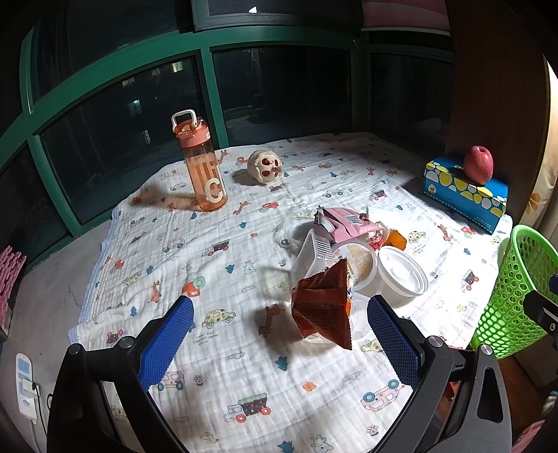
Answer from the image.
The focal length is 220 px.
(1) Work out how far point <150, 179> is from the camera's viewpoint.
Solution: 23.0 inches
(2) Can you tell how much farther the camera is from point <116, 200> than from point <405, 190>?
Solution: 4.0 inches
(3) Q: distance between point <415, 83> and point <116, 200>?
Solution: 44.8 inches
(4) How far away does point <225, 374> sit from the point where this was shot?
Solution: 8.6 inches
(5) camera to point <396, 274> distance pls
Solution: 11.2 inches
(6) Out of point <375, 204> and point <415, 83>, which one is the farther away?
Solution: point <415, 83>
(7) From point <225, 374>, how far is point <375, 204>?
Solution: 16.9 inches
